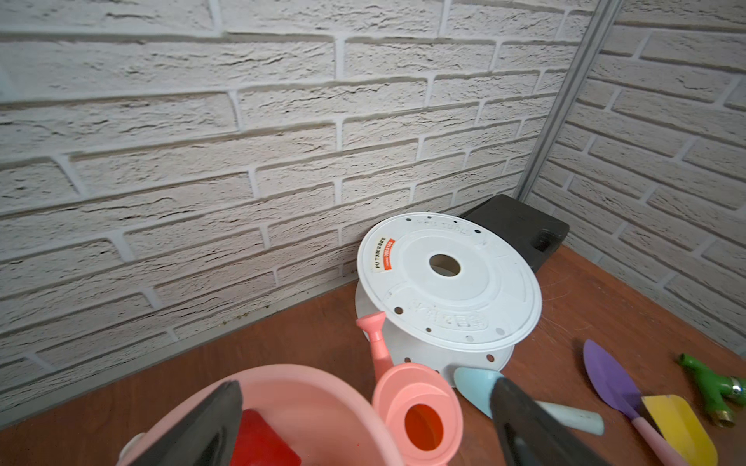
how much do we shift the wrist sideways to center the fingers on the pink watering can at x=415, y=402 Right: 0.053 m
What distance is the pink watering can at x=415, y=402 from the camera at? About 0.284 m
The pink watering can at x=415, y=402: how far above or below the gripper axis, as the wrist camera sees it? Down: 0.186 m
